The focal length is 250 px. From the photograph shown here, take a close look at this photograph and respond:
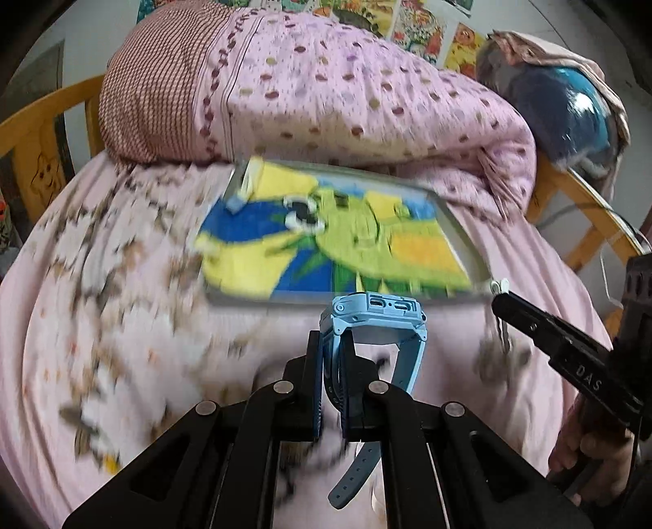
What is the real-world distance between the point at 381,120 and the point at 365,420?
14.95 inches

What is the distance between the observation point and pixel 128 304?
191 millimetres

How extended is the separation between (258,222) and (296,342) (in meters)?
0.170

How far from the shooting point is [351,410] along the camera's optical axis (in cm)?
6.4

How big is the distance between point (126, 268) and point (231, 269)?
13.0cm

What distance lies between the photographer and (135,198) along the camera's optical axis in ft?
0.961

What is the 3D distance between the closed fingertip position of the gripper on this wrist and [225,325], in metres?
0.123

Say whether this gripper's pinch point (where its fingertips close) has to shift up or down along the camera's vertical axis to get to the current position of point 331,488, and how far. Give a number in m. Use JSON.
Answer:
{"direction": "down", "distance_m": 0.126}

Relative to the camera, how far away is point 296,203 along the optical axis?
35.3 centimetres

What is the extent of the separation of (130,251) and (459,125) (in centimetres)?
51.1

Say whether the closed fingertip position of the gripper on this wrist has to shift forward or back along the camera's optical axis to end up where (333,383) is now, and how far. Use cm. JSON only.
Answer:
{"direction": "back", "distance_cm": 2.3}

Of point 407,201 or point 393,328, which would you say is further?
point 407,201

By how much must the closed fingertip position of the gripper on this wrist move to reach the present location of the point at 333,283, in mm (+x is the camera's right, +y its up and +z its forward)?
(7, 24, 140)

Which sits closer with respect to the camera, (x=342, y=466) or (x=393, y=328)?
(x=393, y=328)

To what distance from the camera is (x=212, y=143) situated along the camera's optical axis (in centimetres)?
32.7

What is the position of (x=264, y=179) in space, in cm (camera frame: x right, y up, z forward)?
(-9.6, 14.3, 35.2)

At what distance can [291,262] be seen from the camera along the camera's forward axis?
0.911ft

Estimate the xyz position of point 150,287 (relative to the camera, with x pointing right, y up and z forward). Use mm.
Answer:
(-181, -14, 211)

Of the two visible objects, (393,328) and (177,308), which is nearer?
(393,328)

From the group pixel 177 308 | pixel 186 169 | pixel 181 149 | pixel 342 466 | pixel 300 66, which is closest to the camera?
pixel 342 466

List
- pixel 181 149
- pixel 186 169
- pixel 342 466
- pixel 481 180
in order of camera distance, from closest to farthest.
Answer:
pixel 342 466
pixel 181 149
pixel 186 169
pixel 481 180

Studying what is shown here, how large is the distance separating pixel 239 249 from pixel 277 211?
9.1cm

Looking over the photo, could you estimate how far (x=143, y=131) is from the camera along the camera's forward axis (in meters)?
0.282

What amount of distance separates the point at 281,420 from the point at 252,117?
0.364m

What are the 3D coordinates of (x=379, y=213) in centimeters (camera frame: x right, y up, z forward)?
(8.2, 9.5, 37.9)

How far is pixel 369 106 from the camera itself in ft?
1.008

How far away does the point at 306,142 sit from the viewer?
0.356 meters
